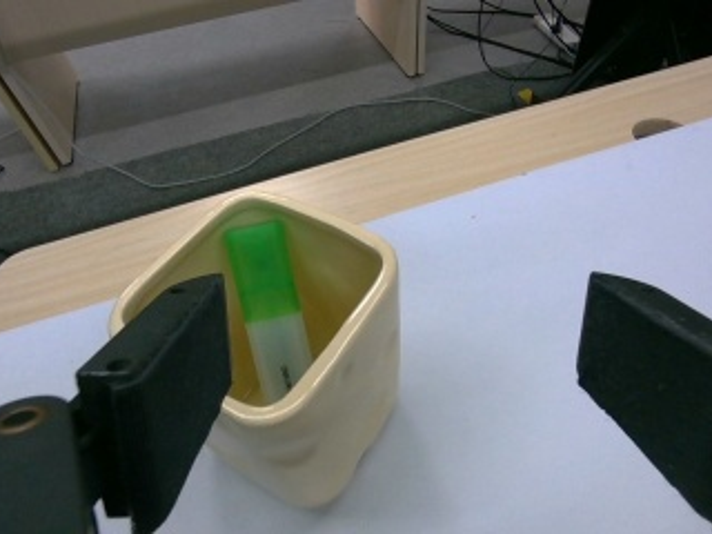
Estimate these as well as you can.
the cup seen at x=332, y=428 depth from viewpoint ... 17.2 cm
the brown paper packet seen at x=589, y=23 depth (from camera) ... No brown paper packet in this image
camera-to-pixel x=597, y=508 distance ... 21.7 cm
